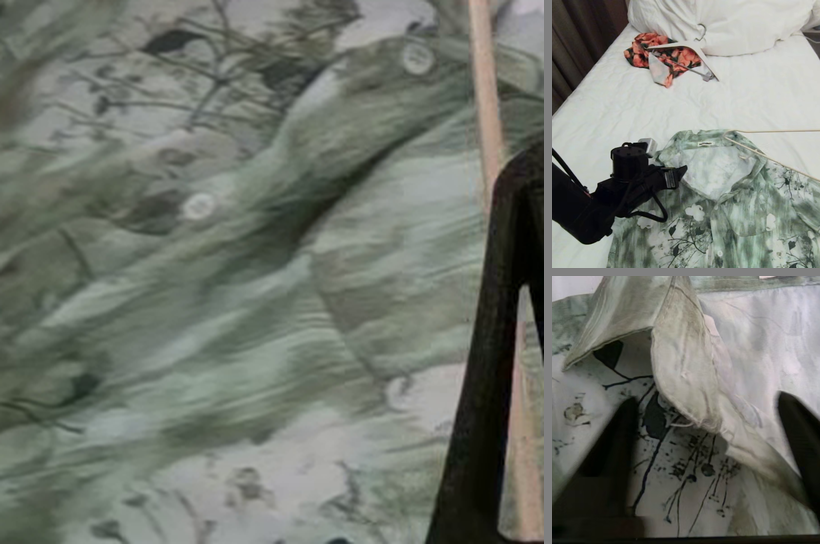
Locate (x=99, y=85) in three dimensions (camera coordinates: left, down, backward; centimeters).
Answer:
(6.9, -7.8, -50.2)

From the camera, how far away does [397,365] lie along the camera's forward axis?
13.82 inches

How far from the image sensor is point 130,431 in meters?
0.392

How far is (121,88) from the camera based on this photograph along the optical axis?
49.4 centimetres

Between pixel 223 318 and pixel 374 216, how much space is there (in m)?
0.061

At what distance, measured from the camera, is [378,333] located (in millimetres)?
362

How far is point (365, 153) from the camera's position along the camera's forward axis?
1.318 feet

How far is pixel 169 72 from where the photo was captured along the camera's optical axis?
48.7 centimetres

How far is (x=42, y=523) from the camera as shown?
0.391 metres

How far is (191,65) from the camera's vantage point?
1.583 ft

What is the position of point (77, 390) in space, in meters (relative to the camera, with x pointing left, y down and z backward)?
(0.063, 0.039, -0.412)

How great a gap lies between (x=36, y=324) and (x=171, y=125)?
0.093m

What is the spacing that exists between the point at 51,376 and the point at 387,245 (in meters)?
0.125

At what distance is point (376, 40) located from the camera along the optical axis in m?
0.423

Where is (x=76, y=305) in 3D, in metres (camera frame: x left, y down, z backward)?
(0.066, 0.012, -0.430)
